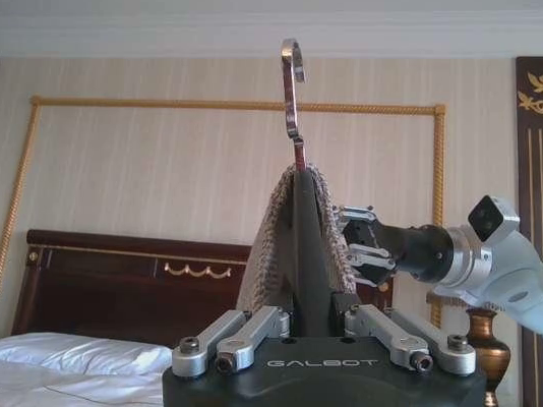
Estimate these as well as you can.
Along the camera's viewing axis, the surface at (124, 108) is 238.1 centimeters out.
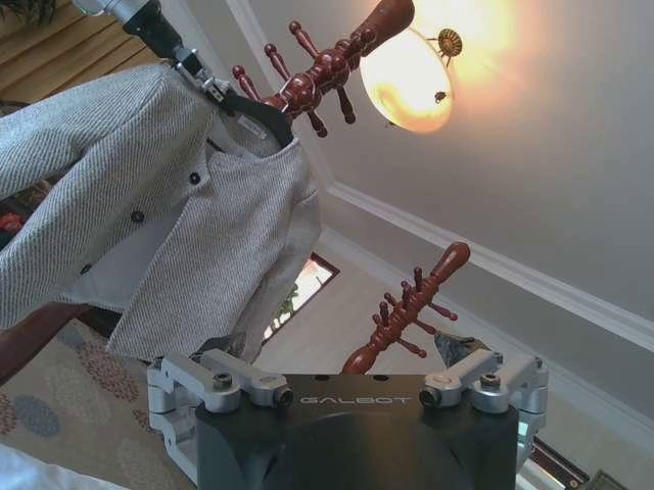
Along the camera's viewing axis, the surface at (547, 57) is 171.3 centimeters out.
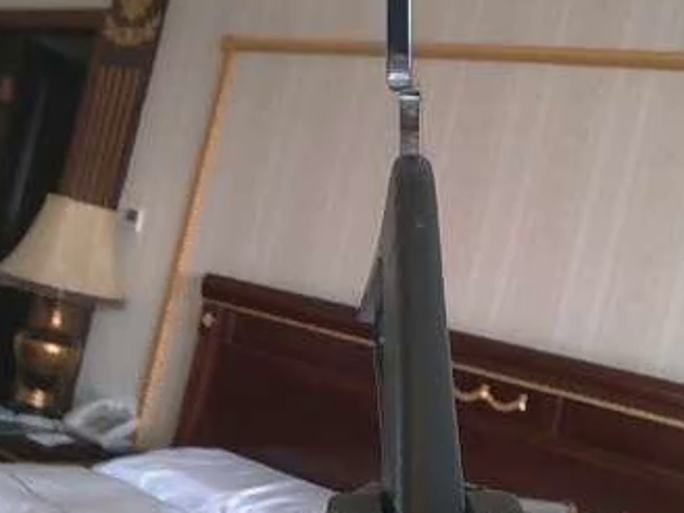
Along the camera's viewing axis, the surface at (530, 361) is 204.8 centimeters out.
